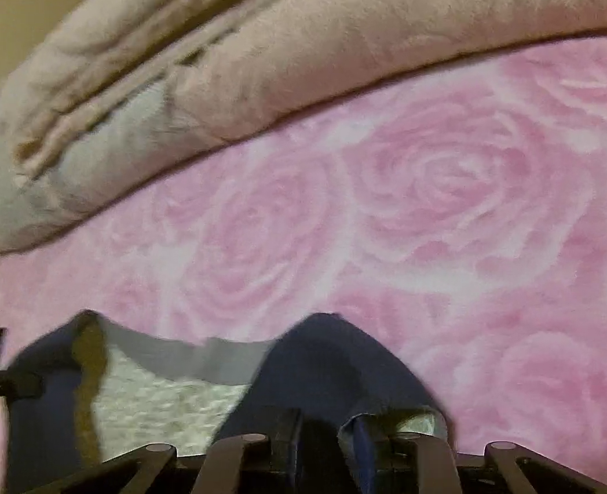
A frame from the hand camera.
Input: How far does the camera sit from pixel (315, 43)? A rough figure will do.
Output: It's 248 millimeters away.
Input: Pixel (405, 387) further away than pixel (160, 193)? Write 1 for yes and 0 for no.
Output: 0
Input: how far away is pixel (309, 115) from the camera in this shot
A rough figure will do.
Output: Somewhere near 292 millimeters.
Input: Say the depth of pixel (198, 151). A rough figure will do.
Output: Pixel (198, 151) sits about 361 millimeters away.
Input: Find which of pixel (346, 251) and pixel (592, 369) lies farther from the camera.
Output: Pixel (346, 251) is more distant.
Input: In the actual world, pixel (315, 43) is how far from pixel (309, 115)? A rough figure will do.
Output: Somewhere around 56 millimeters.
